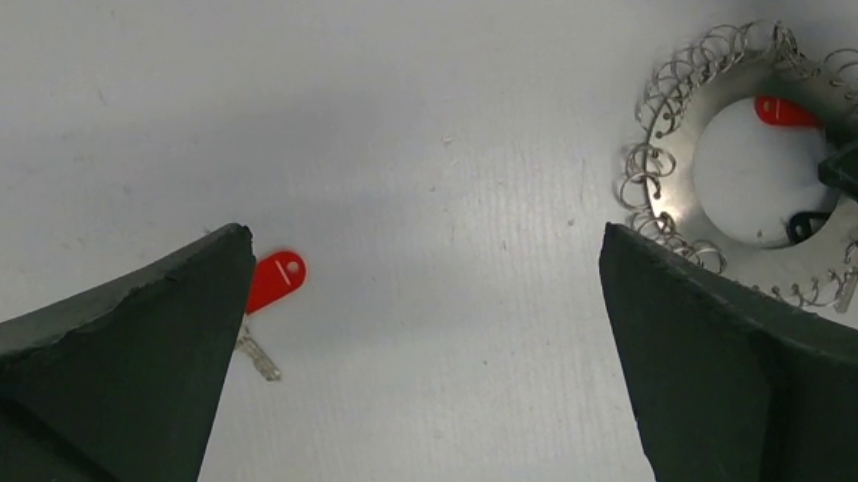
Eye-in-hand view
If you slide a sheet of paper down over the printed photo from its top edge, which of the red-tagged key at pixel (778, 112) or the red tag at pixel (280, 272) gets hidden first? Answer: The red-tagged key
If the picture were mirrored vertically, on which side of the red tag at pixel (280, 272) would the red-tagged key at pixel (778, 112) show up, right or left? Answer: Right
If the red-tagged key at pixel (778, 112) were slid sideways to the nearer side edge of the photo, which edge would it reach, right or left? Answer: Right
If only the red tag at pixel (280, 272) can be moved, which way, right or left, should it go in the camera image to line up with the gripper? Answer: Right
